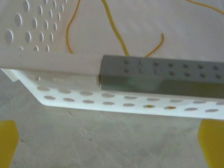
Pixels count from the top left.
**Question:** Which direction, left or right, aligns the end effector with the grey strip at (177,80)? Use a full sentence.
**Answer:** To line up with the grey strip at (177,80), the gripper must shift right.

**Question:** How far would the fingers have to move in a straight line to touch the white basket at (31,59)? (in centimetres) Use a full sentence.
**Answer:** The white basket at (31,59) lies roughly 5.2 centimetres from the fingertips.

